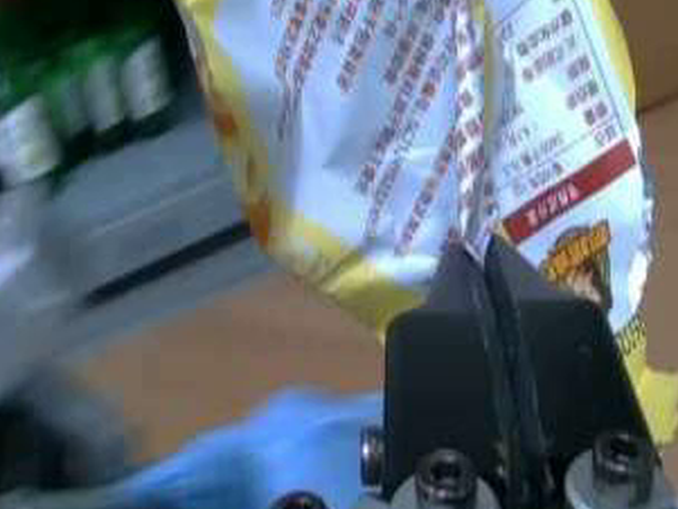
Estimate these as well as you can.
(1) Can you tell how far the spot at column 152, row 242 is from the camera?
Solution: 102.2 cm
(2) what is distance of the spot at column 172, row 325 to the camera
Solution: 98.2 cm
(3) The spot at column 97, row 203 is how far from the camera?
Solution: 102.6 cm
